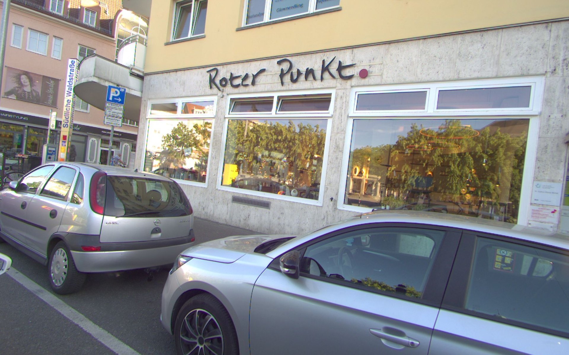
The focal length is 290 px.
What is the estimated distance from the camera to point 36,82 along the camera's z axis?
21540mm

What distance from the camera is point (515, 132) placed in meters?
7.61

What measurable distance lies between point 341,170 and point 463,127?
266 cm

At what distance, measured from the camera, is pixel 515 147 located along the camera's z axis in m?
7.25

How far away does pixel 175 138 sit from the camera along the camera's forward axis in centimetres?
1117

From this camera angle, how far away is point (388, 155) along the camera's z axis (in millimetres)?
11155

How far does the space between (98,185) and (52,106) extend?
25.2m

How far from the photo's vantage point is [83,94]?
1105 centimetres

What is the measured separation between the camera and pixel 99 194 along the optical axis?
3.37 meters

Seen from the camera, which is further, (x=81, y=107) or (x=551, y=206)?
(x=81, y=107)

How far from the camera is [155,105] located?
10.3 metres

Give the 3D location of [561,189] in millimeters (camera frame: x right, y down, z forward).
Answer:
(4332, 56, 4599)

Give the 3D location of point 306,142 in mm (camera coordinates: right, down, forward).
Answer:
(890, -1753, 12417)

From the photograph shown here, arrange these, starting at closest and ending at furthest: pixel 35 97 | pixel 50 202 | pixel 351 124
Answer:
pixel 50 202 → pixel 351 124 → pixel 35 97

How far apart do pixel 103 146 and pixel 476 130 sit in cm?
2715

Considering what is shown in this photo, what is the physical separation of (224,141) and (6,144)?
2817 centimetres

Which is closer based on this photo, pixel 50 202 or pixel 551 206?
pixel 50 202

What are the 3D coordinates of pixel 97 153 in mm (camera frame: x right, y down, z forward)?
(-15699, -2573, 24344)

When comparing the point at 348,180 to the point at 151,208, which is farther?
the point at 348,180

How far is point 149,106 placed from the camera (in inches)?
396

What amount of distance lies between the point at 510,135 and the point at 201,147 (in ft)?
43.4

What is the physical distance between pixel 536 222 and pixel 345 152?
3.46 meters

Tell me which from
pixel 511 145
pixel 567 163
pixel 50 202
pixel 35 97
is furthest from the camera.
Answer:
pixel 35 97
